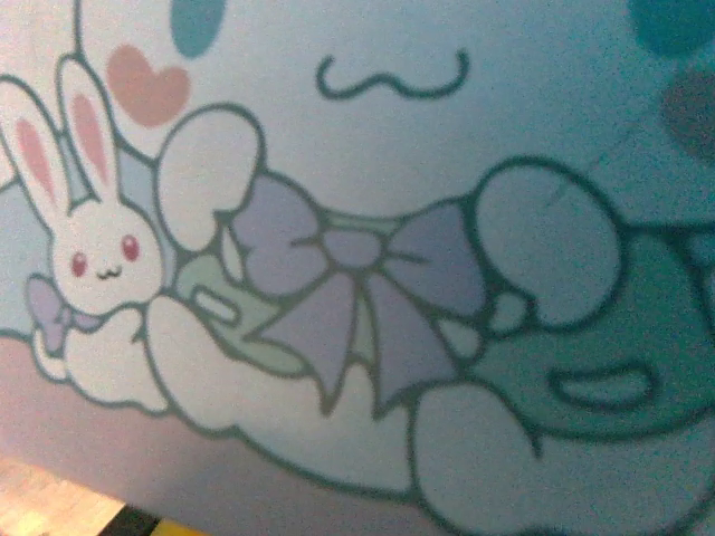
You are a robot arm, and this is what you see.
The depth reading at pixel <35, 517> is 27.3 cm.
